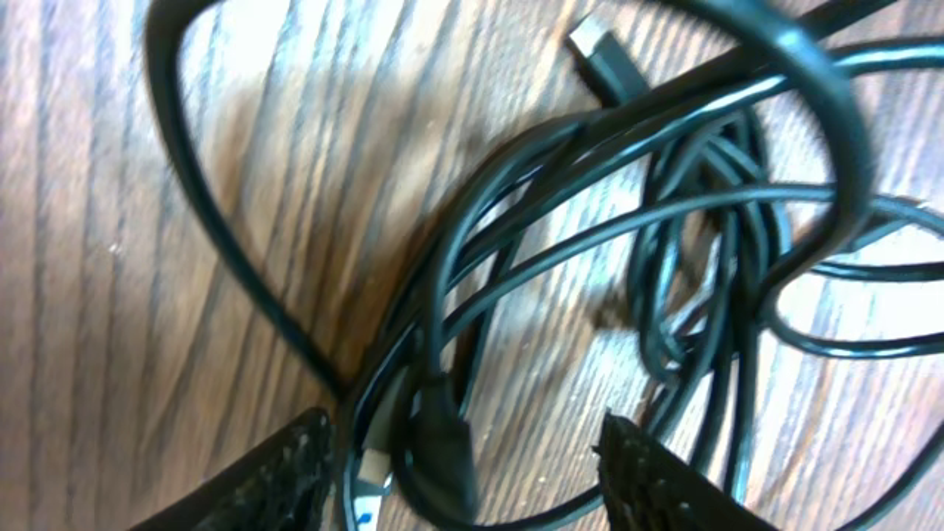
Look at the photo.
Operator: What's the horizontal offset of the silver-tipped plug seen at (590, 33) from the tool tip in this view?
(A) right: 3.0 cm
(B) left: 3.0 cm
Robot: (A)
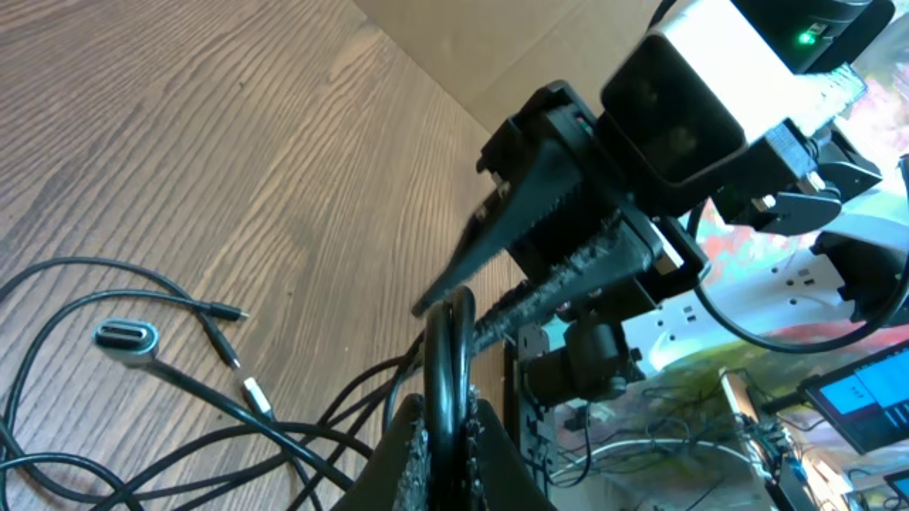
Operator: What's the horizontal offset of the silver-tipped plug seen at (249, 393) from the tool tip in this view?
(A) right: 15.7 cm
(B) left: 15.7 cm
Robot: (B)
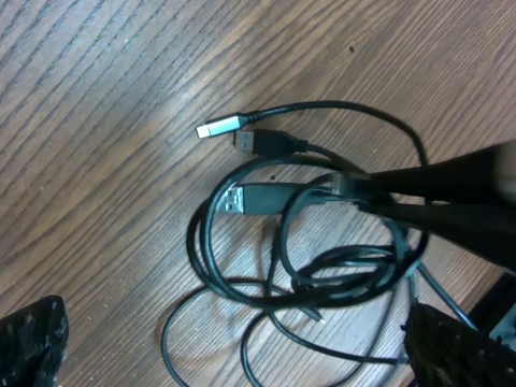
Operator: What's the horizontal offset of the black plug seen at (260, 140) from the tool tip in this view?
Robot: Right: 1.3 cm
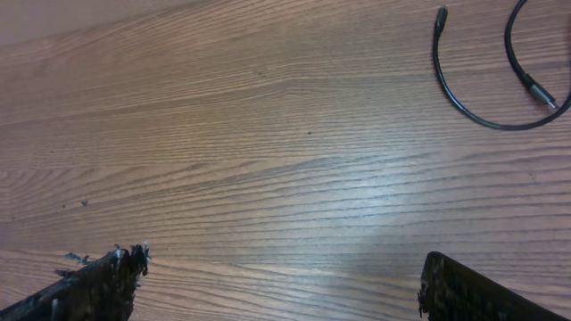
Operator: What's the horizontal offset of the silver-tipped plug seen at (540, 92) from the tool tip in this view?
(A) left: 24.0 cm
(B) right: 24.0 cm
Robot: (B)
